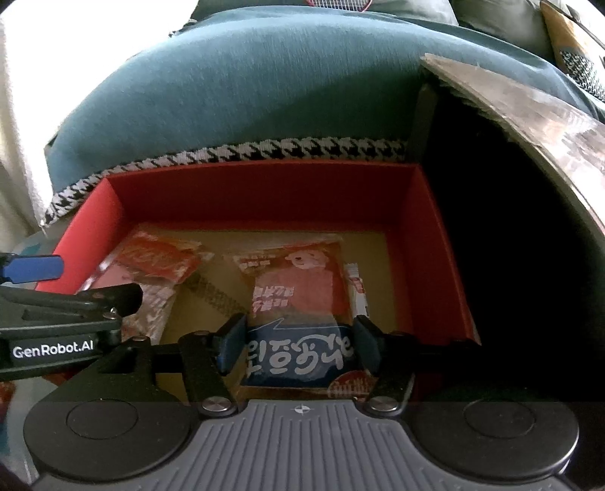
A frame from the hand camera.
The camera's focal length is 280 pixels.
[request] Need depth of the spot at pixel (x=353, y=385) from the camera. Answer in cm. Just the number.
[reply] 13.1
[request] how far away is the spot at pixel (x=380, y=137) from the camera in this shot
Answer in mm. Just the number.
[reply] 229
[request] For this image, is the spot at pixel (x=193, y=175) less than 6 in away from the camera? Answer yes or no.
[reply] No.
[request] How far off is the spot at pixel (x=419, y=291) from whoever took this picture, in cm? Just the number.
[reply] 17.7
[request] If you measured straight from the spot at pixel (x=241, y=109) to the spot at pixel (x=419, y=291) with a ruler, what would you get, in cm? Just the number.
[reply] 18.6
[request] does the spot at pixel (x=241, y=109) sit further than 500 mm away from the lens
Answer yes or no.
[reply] No.
